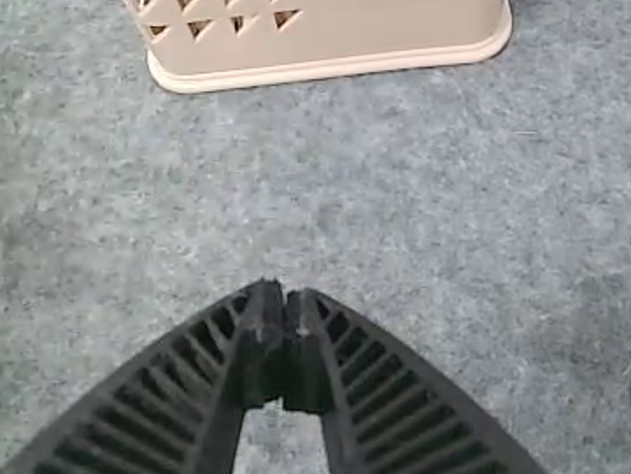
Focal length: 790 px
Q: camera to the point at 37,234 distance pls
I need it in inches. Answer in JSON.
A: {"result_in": 11.6}
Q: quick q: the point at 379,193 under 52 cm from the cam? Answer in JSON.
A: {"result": true}
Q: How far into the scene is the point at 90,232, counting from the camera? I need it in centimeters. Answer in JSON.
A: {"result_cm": 29.0}
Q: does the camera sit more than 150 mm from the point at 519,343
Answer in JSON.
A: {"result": true}
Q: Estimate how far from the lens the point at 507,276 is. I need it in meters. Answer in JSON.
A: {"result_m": 0.260}
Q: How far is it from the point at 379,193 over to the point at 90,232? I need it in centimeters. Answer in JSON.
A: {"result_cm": 10.5}
